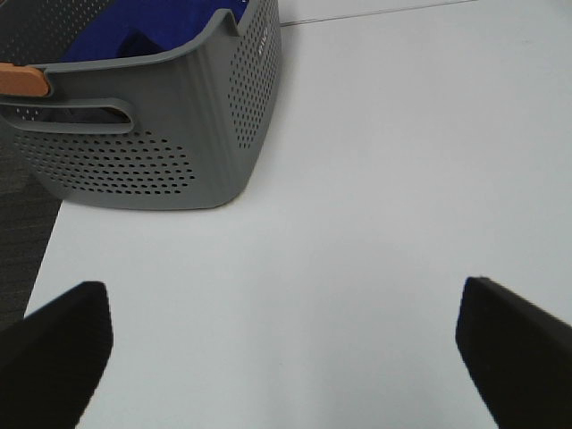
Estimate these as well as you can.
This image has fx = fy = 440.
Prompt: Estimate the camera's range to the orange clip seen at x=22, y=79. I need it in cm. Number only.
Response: 32.8

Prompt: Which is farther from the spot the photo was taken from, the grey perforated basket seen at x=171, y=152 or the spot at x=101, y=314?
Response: grey perforated basket seen at x=171, y=152

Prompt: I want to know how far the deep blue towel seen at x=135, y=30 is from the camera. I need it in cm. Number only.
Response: 50.2

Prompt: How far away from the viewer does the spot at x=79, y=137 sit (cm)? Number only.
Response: 38.5

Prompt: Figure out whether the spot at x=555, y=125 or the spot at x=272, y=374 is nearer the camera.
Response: spot at x=272, y=374

